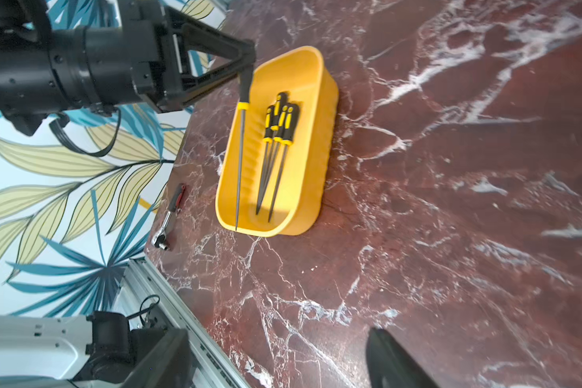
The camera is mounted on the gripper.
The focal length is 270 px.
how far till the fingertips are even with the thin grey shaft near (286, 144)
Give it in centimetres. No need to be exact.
34

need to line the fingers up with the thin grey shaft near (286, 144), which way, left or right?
right

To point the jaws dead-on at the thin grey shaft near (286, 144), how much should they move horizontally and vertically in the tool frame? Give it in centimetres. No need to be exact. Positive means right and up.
1, -4

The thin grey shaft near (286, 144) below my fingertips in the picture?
no

